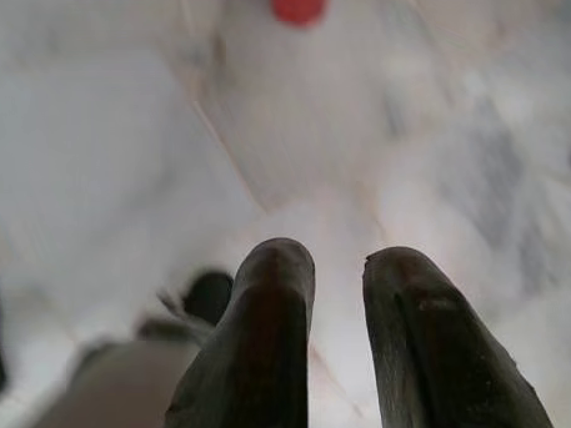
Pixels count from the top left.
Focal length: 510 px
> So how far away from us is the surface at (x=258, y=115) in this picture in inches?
25.6 inches
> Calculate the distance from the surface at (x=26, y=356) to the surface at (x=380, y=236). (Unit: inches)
18.7 inches
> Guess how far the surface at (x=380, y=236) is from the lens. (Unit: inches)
25.9 inches
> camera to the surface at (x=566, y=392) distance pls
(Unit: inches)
26.7 inches
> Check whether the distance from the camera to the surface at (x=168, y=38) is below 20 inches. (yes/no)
no
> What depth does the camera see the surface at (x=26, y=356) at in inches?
25.0 inches
